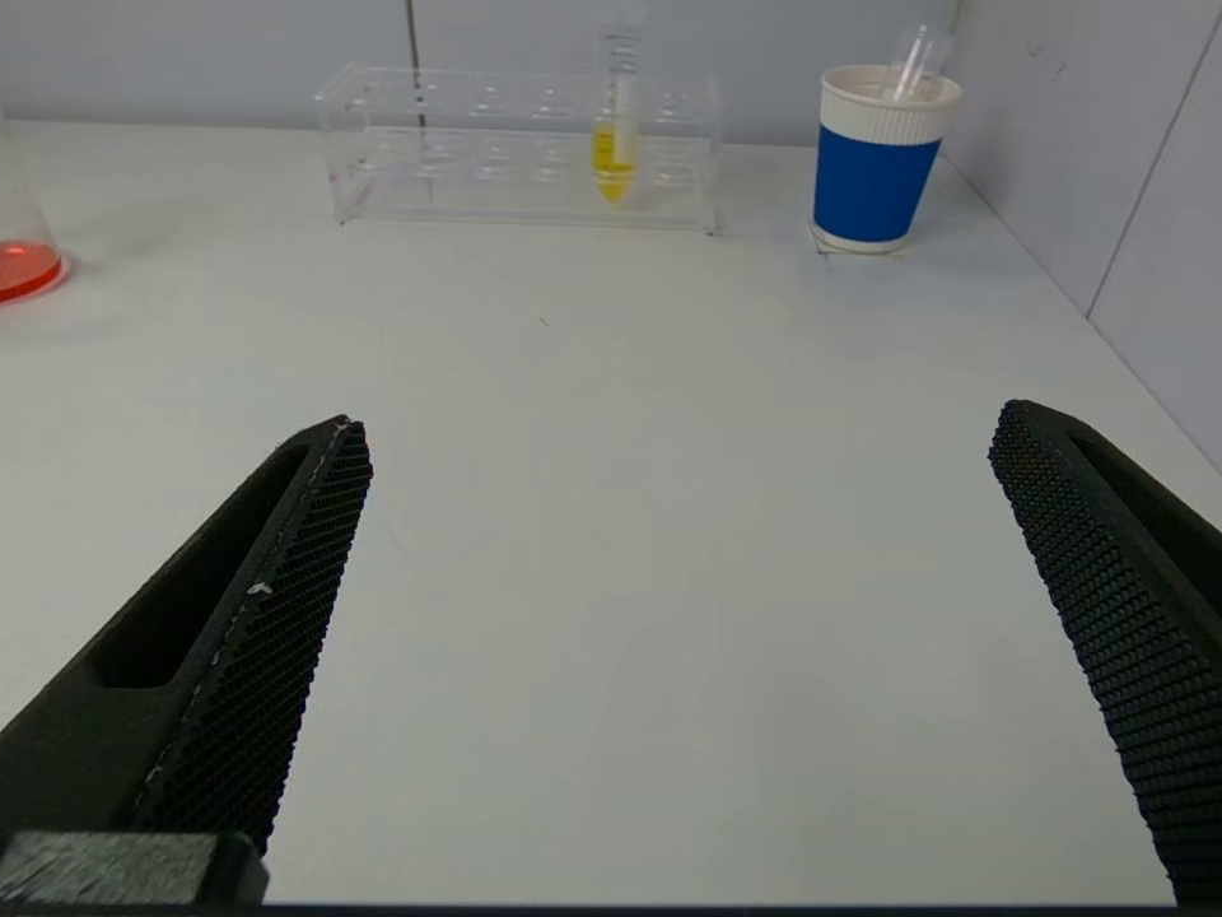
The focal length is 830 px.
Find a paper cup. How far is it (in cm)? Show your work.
Pixel: (880, 131)
Edges: (880, 253), (890, 99)
Size in pixels = √((890 - 880)² + (253 - 99)²) = 154 px
Physical size ≈ 8.9 cm
Depth = focal length × physical size / size in pixels = 830 × 8.9 / 154 = 48.0 cm
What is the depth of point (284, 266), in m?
0.464
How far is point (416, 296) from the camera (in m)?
0.442
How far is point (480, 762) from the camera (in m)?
0.235
